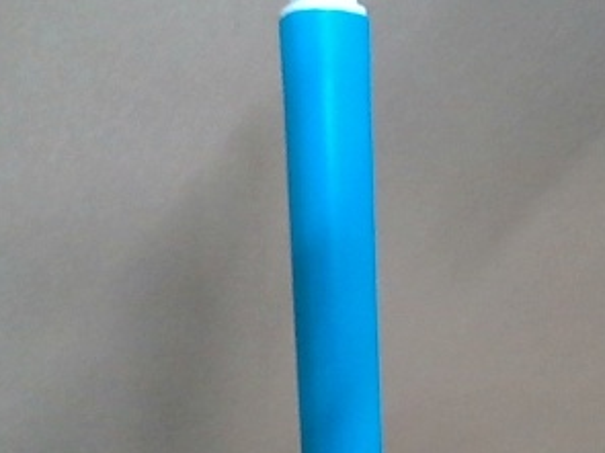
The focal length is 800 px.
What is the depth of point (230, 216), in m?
0.27
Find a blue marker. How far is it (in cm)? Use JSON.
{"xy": [325, 23], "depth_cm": 12.2}
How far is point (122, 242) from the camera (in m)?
0.26
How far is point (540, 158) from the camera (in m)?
0.29
